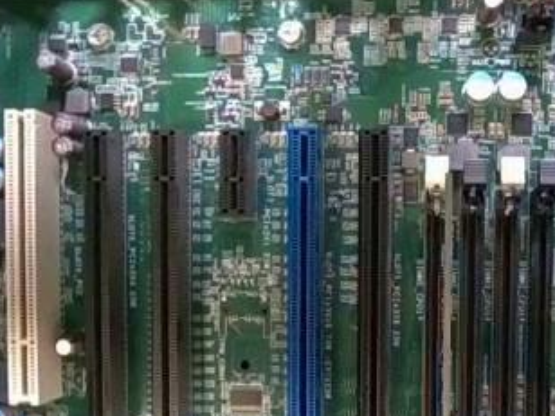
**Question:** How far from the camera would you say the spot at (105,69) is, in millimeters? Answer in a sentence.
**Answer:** The distance from the camera to the spot at (105,69) is 229 mm.

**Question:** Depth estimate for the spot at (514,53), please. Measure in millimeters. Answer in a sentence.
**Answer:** The estimated depth of the spot at (514,53) from the camera is 206 mm.

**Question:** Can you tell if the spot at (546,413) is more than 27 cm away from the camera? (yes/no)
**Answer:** No

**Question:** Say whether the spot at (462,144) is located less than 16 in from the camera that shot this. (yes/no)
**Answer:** Yes

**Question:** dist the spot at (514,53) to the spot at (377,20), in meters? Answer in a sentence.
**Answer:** The actual distance between the spot at (514,53) and the spot at (377,20) is close to 0.041 m.

